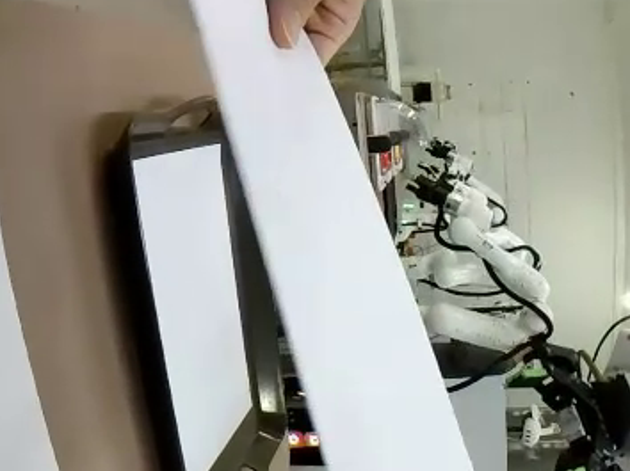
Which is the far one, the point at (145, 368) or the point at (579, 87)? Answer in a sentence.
Of the point at (145, 368) and the point at (579, 87), the camera is farther from the point at (579, 87).
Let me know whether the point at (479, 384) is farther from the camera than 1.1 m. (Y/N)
Y.
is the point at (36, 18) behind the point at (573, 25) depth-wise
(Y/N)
N.
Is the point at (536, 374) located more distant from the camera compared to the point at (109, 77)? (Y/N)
Y.
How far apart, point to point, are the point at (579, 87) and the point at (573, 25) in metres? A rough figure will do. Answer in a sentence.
Going straight from the point at (579, 87) to the point at (573, 25) covers 0.52 m.
